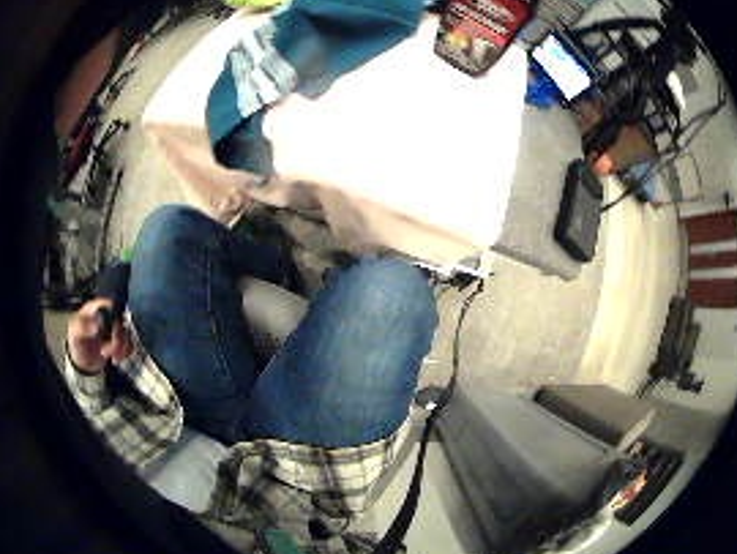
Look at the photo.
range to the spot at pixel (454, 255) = 0.206 meters
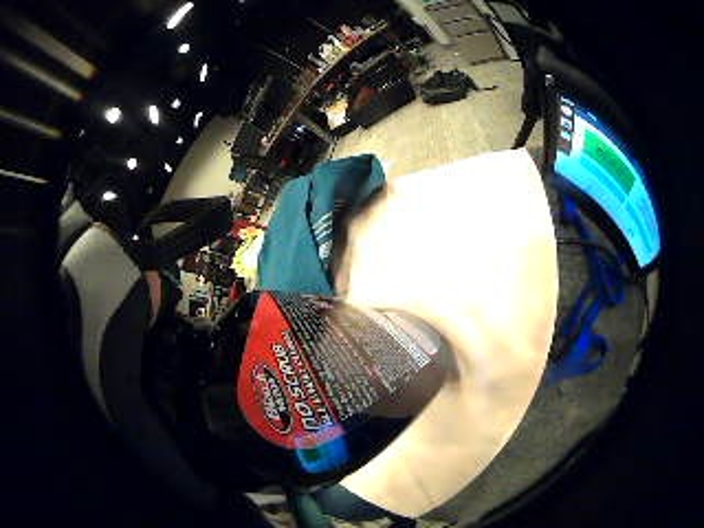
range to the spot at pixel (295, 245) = 0.197 meters
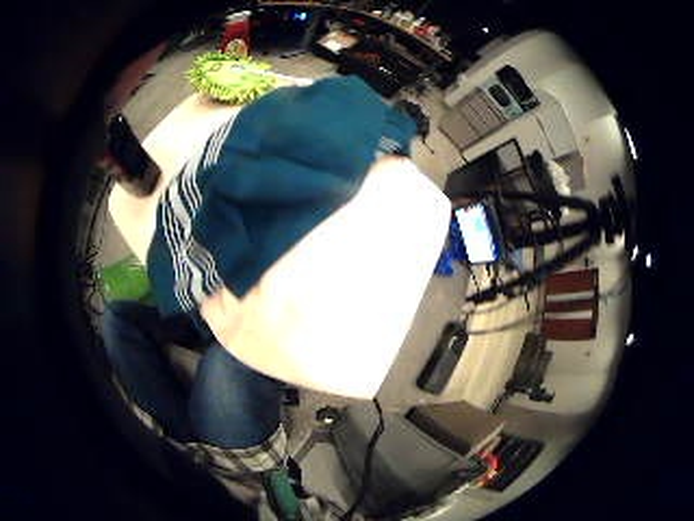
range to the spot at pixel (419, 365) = 0.243 meters
